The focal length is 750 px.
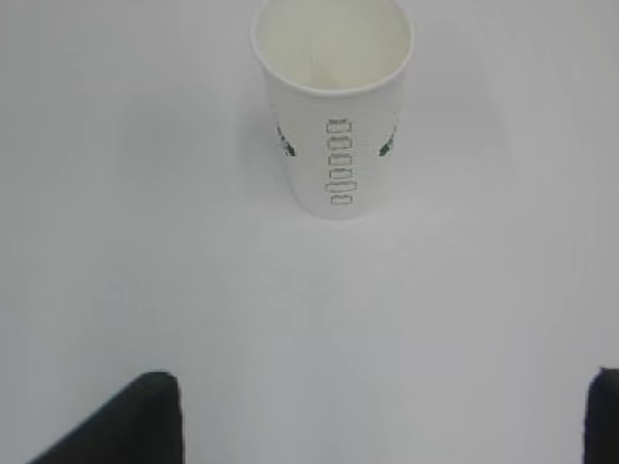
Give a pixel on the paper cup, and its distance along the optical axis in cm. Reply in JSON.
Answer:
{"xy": [334, 94], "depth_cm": 35.1}

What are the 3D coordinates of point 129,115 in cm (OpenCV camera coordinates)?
(-12.0, -7.8, 51.8)

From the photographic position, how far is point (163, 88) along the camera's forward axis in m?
0.533

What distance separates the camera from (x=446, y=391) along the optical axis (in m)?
0.383

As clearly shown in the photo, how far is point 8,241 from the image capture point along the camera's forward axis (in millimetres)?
460

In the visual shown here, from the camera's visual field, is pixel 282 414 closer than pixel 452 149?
Yes

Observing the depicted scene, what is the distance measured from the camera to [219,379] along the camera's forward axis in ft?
1.301

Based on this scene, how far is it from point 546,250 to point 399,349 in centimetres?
10.9

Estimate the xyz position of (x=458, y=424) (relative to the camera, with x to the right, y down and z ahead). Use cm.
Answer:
(7.5, 9.6, 37.2)

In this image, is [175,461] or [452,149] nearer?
[175,461]

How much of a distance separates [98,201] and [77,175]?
28 mm

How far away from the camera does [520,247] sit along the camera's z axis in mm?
434

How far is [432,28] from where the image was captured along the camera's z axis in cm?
55.8

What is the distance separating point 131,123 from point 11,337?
0.540 feet

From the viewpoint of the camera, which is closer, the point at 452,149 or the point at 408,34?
the point at 408,34

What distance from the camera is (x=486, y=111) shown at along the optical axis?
19.85 inches

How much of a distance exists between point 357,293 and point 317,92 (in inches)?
4.91

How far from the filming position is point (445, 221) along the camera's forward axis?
17.72 inches
